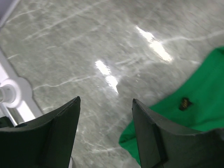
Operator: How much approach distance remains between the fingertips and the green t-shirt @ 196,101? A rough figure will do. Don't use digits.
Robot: eighteen millimetres
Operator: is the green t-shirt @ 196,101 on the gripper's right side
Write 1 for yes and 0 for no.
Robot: 1
